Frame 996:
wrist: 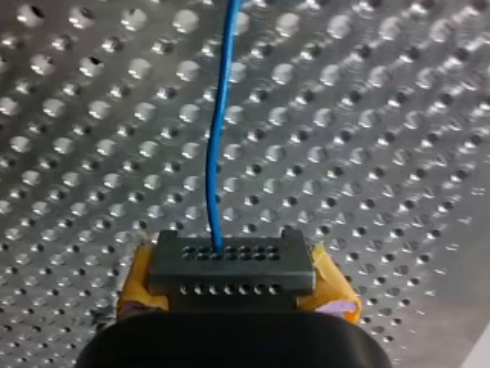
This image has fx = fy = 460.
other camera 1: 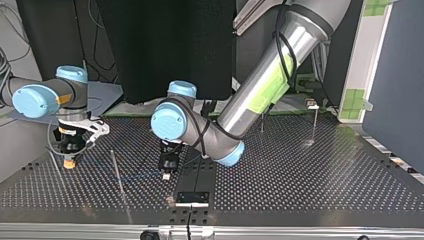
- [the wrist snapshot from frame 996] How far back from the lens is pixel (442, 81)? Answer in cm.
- roughly 20.0 cm
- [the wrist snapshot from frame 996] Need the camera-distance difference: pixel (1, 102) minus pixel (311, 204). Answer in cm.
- roughly -4.1 cm
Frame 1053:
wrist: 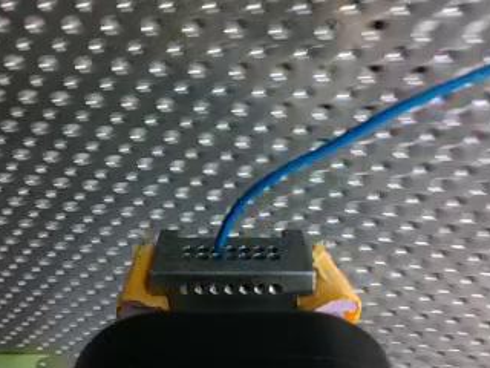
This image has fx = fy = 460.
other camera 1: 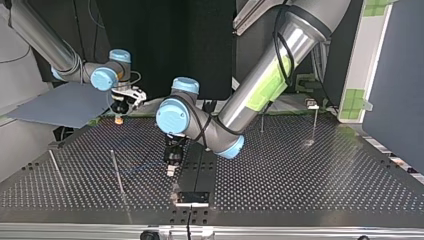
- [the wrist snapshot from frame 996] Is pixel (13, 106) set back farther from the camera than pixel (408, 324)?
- no
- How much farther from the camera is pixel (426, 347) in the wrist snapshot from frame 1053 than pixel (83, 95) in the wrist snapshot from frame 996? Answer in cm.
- 13.3 cm
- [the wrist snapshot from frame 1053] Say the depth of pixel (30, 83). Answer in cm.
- roughly 24.8 cm
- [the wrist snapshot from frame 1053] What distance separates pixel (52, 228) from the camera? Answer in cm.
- roughly 32.1 cm
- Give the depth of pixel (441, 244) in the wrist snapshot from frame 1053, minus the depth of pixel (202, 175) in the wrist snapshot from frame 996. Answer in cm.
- 4.4 cm
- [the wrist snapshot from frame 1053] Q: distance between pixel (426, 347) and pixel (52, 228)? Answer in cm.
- roughly 27.8 cm
